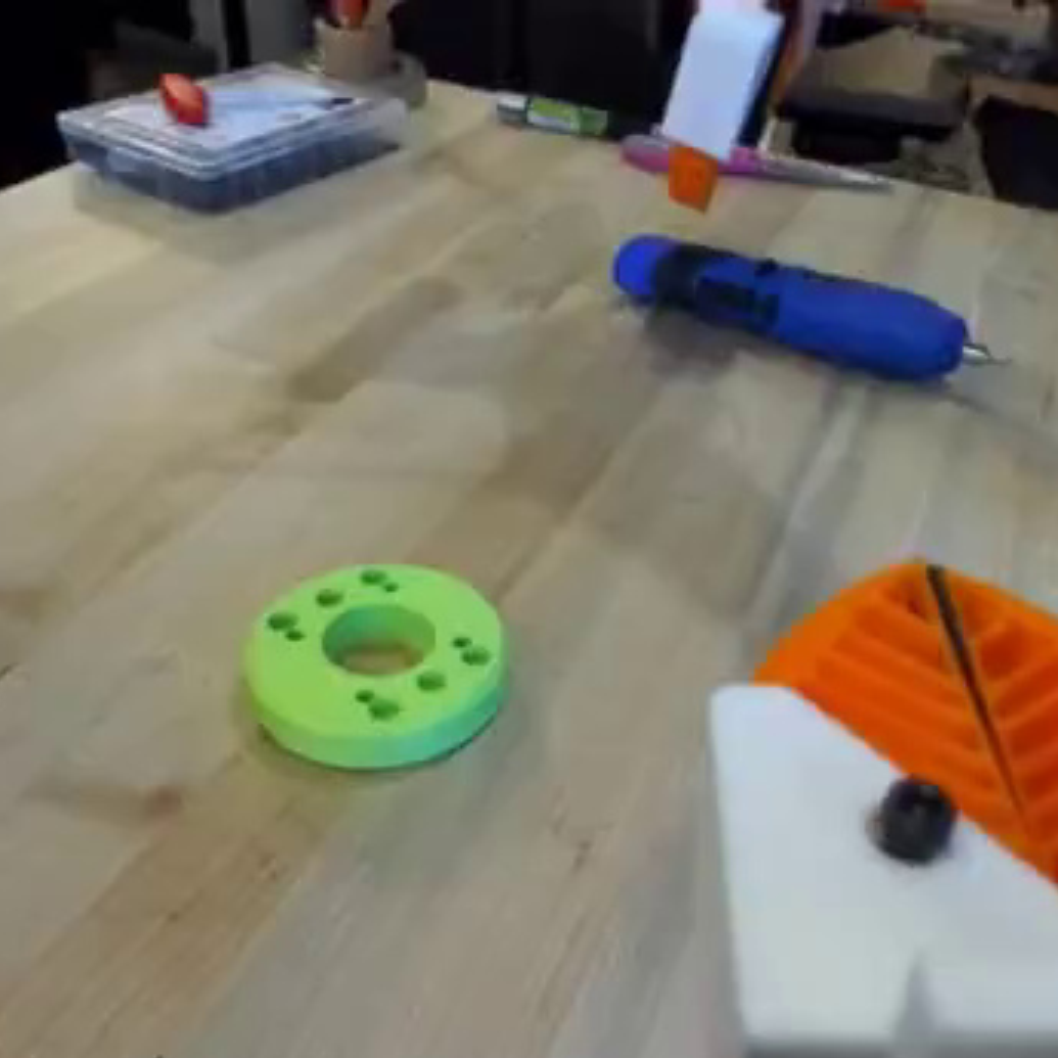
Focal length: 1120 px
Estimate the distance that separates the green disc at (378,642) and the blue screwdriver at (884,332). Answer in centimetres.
32.8 centimetres
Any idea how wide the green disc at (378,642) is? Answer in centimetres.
8.4 centimetres
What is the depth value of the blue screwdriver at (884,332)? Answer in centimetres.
59.3 centimetres
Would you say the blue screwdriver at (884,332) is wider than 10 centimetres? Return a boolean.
False
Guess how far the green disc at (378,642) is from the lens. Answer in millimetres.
404 millimetres
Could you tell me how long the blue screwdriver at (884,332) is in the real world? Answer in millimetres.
225 millimetres
